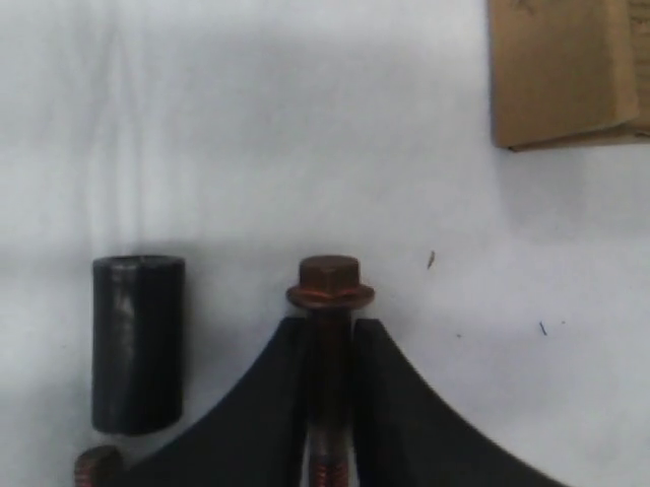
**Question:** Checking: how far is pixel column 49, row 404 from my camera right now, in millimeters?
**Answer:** 106 millimeters.

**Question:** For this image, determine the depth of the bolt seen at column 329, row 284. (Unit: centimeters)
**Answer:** 10.6 centimeters.

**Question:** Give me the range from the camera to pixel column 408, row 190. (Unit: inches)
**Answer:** 5.0 inches.

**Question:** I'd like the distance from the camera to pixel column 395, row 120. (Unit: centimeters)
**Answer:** 12.5 centimeters.

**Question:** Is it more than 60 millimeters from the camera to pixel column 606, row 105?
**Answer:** Yes.

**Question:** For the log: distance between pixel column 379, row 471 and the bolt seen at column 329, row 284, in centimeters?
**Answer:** 3.9 centimeters.

